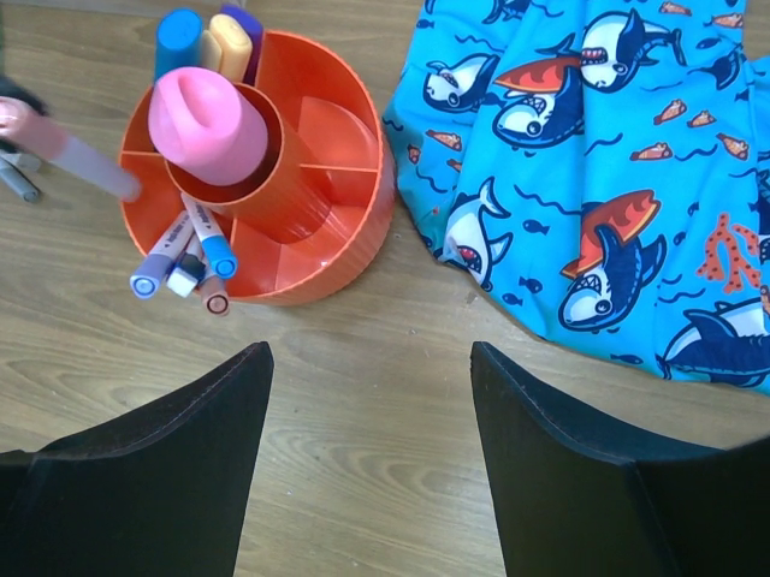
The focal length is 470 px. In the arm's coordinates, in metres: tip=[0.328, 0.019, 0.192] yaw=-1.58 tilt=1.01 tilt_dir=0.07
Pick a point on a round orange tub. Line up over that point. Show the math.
Round orange tub: pixel (306, 222)
Spot straight below the gripper: (413, 353)
Gap right in the picture ~ -0.061 m
Gap up in the picture ~ 0.079 m
Picture right, in the arm's axes = (cos(yaw), sin(yaw)) = (cos(-1.58), sin(-1.58)) = (-0.009, -1.000)
Picture up, in the arm's axes = (-sin(yaw), cos(yaw)) = (1.000, -0.009)
Move = gap right * picture right + gap up * picture up = -0.061 * (-0.009, -1.000) + 0.079 * (1.000, -0.009) = (0.080, 0.060) m
New position = tip + move = (0.328, 0.019) + (0.080, 0.060) = (0.408, 0.079) m
Length of the move = sqrt(0.080**2 + 0.060**2) = 0.100 m
Already lined up (within 0.02 m)? 0.100 >= 0.02, so no
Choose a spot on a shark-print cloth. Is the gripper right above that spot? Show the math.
Shark-print cloth: pixel (581, 143)
Spot straight below the gripper: (413, 353)
Gap right in the picture ~ 0.110 m
Gap up in the picture ~ 0.127 m
Picture right, in the arm's axes = (cos(yaw), sin(yaw)) = (cos(-1.58), sin(-1.58)) = (-0.009, -1.000)
Picture up, in the arm's axes = (-sin(yaw), cos(yaw)) = (1.000, -0.009)
Move = gap right * picture right + gap up * picture up = 0.110 * (-0.009, -1.000) + 0.127 * (1.000, -0.009) = (0.126, -0.111) m
New position = tip + move = (0.328, 0.019) + (0.126, -0.111) = (0.454, -0.092) m
Length of the move = sqrt(0.126**2 + (-0.111)**2) = 0.168 m
Lined up (within 0.02 m)? 0.168 >= 0.02, so no
